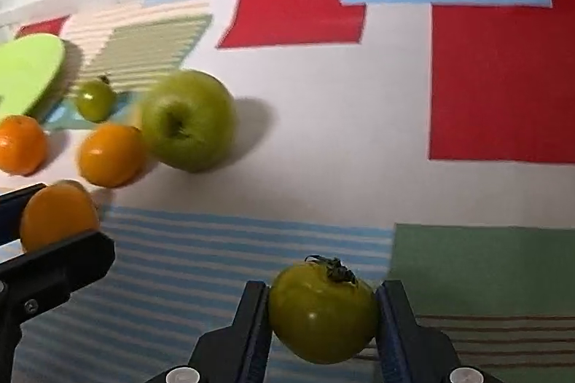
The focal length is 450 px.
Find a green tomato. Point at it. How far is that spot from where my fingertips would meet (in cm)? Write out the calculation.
Where the fingertips would meet: at (326, 296), depth ≈ 12.9 cm
Green tomato: at (322, 311), depth ≈ 10.6 cm
Forward = object depth - fingertip depth = 10.6 - 12.9 = -2.3 cm
Right of the fingertips ≈ -0.1 cm
Down from the fingertips ≈ -0.3 cm
Total distance = √(forward² + right² + down²) = √((-2.3)² + (-0.1)² + (-0.3)²) = 2.3 cm
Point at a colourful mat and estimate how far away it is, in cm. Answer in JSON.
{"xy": [572, 95], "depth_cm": 21.7}
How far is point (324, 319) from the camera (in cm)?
10.5
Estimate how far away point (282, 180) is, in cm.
20.8
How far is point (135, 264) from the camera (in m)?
0.185
